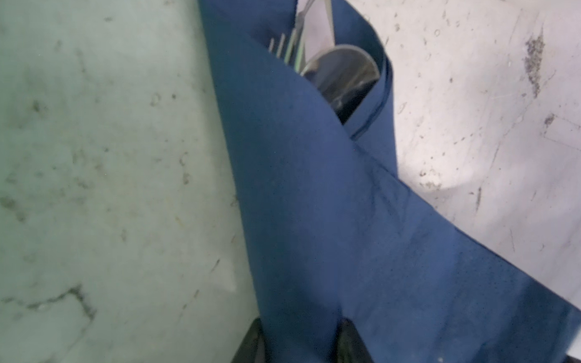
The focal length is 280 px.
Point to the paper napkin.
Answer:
(322, 210)

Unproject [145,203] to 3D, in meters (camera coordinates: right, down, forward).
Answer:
(-0.040, 0.006, 0.081)

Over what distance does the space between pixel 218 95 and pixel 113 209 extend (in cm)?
4.0

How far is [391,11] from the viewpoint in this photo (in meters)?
0.100

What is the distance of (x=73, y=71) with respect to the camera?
0.071m

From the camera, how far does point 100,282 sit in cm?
8.0

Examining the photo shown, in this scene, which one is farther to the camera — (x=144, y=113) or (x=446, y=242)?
(x=446, y=242)

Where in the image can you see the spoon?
(343, 71)

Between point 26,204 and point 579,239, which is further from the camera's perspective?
point 579,239

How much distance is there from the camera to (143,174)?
7.9 cm

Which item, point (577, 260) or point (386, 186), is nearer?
point (386, 186)

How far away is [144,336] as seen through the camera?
0.086 m

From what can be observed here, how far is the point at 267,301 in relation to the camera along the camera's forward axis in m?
0.090

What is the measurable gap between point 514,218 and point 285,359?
0.139 m

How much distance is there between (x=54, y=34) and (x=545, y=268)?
0.245m

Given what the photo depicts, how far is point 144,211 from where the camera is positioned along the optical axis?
0.081 metres

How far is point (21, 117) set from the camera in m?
0.069

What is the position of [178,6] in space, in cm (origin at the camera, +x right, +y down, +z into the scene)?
(-3.0, -4.4, 7.6)
